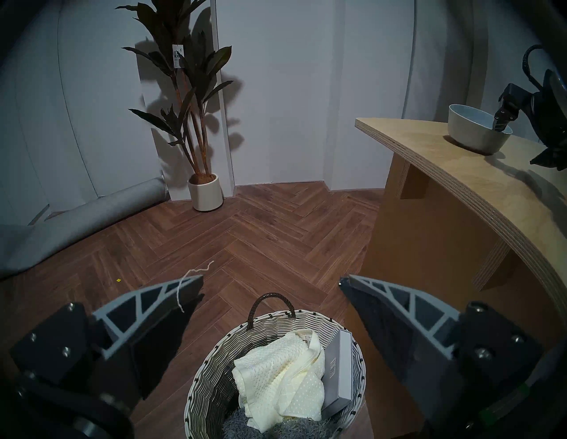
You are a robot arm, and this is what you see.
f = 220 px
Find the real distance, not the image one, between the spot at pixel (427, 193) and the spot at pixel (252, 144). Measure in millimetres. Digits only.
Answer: 1517
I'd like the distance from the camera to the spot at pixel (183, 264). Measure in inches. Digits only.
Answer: 43.6
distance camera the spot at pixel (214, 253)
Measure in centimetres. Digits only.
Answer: 118.0
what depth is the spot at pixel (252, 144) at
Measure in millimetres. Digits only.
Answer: 1691
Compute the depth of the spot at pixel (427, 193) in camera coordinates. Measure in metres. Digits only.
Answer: 0.355
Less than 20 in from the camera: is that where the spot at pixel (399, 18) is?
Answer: Nope.
